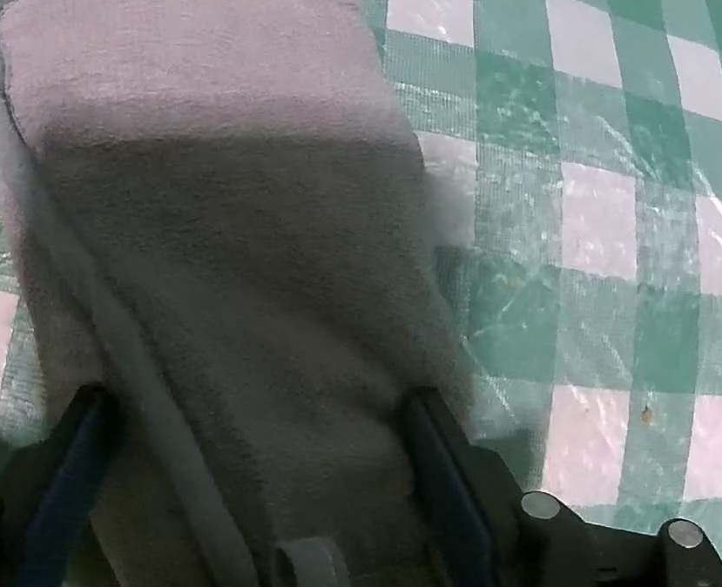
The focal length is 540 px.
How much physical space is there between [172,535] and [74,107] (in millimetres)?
98

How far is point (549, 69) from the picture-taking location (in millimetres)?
163

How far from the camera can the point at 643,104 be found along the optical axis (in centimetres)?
16.9

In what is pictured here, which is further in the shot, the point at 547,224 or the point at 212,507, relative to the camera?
the point at 547,224

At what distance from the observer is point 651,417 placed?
0.494 ft

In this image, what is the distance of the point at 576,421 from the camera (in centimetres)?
14.6

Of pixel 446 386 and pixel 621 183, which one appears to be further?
pixel 621 183

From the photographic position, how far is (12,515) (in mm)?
63

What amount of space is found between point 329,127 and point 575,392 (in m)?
0.10

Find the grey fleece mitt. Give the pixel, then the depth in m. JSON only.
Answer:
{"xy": [209, 224], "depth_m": 0.109}

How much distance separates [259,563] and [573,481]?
0.09 m

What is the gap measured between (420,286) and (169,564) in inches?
3.19

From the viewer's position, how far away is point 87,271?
103 mm

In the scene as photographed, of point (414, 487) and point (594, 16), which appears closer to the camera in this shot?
point (414, 487)

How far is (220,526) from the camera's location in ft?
0.32

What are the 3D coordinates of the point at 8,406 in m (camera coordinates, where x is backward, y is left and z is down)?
(-0.109, 0.085, 0.029)

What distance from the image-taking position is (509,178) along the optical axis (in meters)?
0.15

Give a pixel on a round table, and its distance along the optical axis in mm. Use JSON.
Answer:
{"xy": [583, 50], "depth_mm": 168}

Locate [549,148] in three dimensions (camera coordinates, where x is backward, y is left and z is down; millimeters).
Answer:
(-158, -61, -44)
